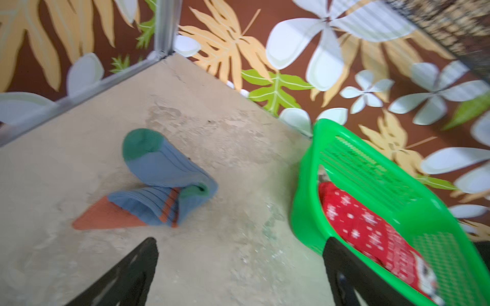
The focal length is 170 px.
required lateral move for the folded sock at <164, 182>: Left
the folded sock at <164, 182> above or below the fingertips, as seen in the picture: Above
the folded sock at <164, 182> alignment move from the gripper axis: Left by 10.3 cm, down by 4.8 cm
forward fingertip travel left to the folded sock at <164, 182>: 11.9 cm
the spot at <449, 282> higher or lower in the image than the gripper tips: Lower
